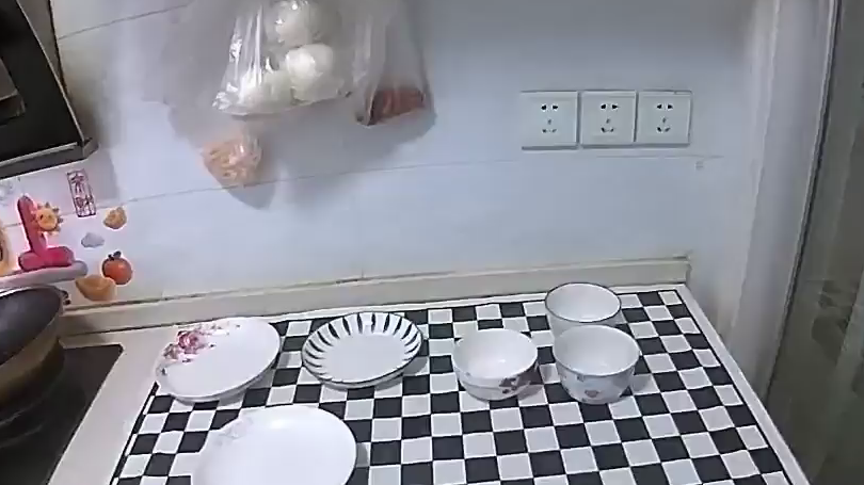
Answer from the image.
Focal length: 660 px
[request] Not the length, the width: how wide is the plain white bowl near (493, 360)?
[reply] ~0.107 meters
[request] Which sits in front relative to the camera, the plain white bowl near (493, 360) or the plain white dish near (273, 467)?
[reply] The plain white dish
